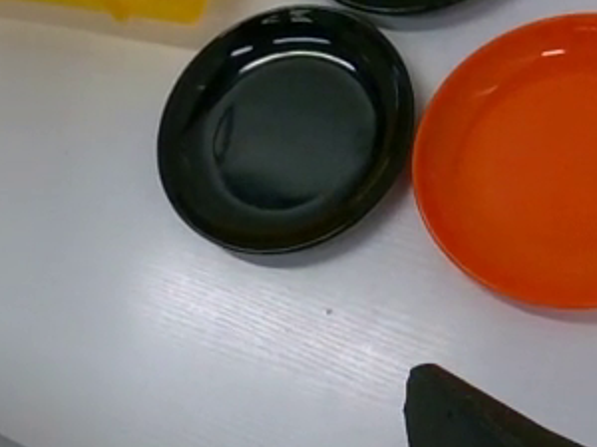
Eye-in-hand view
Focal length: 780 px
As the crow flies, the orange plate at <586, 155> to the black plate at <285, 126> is 15.9 cm.
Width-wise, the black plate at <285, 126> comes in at 14.8 cm.
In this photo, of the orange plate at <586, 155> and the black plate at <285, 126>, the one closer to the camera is the orange plate.
